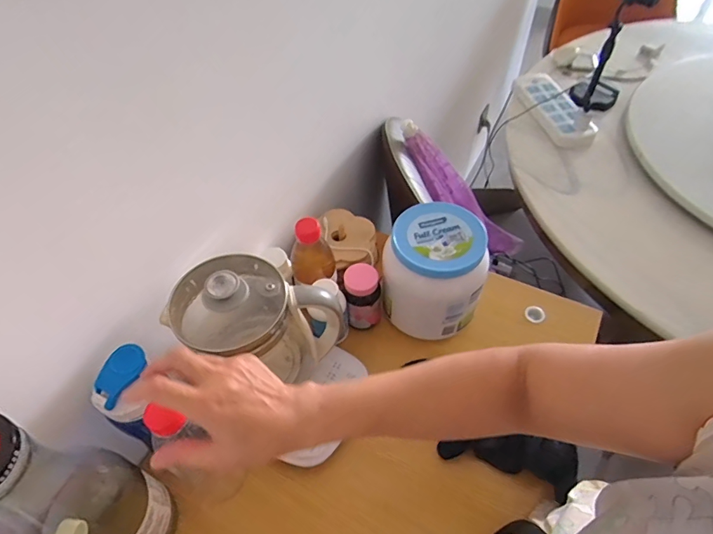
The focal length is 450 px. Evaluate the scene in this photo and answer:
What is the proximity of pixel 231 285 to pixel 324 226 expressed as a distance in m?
0.315

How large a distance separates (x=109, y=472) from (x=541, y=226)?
2.780ft

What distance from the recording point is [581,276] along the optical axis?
0.861 metres

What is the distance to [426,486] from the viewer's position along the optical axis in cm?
53.4

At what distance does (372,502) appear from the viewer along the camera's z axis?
0.529 metres

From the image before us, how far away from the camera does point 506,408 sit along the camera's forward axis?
1.192ft

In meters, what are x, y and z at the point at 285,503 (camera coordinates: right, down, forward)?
(-0.087, 0.290, 0.532)

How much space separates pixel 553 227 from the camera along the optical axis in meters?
0.881

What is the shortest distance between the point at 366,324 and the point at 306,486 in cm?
23.8

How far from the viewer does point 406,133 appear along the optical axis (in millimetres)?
837

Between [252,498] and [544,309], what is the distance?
0.509 metres

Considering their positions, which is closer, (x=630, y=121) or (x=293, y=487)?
(x=293, y=487)

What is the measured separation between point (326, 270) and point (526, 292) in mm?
333

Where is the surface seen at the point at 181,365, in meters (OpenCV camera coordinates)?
(-0.136, 0.077, 0.345)

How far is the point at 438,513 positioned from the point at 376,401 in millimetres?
254

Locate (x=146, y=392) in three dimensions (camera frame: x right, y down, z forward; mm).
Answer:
(-155, 94, 328)

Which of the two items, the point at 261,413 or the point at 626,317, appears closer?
the point at 261,413

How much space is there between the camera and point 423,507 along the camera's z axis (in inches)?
20.55

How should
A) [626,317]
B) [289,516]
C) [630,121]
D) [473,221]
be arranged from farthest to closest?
[630,121]
[626,317]
[473,221]
[289,516]

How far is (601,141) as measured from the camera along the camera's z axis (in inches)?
43.59

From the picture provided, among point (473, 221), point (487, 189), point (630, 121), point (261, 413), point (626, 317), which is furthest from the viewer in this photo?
point (487, 189)

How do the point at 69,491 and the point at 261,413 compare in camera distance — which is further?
the point at 69,491

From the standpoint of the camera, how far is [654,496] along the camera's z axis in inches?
10.03
